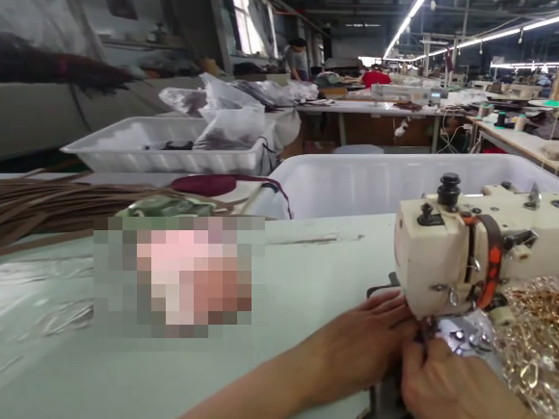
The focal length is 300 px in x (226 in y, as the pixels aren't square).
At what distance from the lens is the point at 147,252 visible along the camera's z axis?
1.234ft

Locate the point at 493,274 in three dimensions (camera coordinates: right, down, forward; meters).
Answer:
(0.127, 0.062, 0.173)

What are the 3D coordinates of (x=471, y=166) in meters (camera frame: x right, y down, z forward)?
(0.754, -0.208, 1.103)

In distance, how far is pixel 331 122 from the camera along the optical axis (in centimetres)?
264.1

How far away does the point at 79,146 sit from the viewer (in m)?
1.727

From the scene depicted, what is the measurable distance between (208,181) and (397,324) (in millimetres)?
725

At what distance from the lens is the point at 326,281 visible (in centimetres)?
46.2

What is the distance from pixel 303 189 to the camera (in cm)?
125.8

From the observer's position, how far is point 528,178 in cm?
87.0

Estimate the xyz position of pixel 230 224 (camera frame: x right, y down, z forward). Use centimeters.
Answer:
(-4.7, 1.9, 40.8)

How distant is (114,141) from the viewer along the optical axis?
6.064ft

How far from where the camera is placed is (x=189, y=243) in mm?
395

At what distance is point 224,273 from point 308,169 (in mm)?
857

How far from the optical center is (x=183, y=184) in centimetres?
94.6
